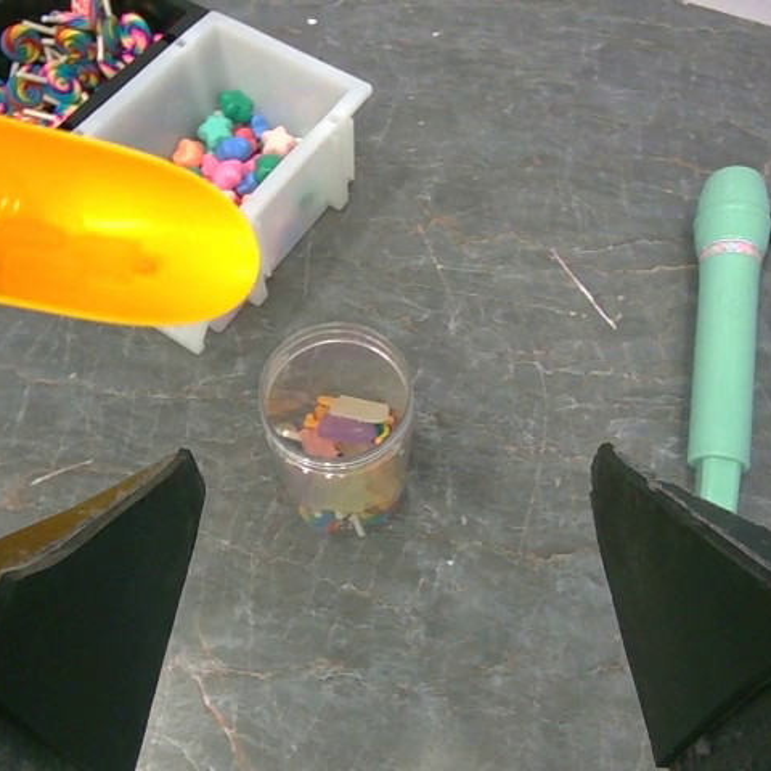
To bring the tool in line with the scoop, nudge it left.
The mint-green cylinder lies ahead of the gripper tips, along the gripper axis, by 26.2 centimeters.
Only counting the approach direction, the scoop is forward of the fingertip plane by 11.7 centimeters.
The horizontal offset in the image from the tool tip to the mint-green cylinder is 20.4 centimeters to the right.
